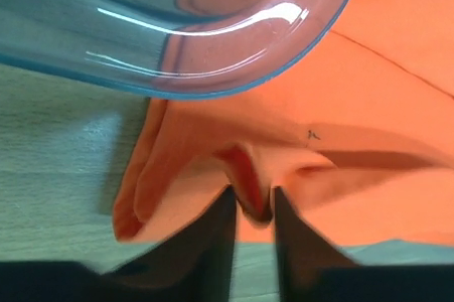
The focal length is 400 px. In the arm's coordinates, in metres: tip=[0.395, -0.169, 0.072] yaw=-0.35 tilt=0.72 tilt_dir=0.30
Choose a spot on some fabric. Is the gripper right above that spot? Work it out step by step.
Fabric: pixel (429, 124)
Going straight down, the gripper lands at: (191, 135)
Gap right in the image ≈ 0.196 m
Gap up in the image ≈ -0.044 m, ignoring height (the point only appears above the landing spot because of the viewpoint)
Image right, in the arm's axes = (cos(yaw), sin(yaw)) = (cos(-0.35), sin(-0.35)) = (0.939, -0.343)
Image up, in the arm's axes = (-sin(yaw), cos(yaw)) = (0.343, 0.939)
Move = gap right · image right + gap up · image up = 0.196 · (0.939, -0.343) + (-0.044) · (0.343, 0.939) = (0.169, -0.109) m
Goal = tip + move = (0.395, -0.169) + (0.169, -0.109) = (0.564, -0.278) m
Distance to move = √(0.169² + (-0.109)²) = 0.201 m
Lined up (within 0.02 m)? 0.201 ≥ 0.02, so no
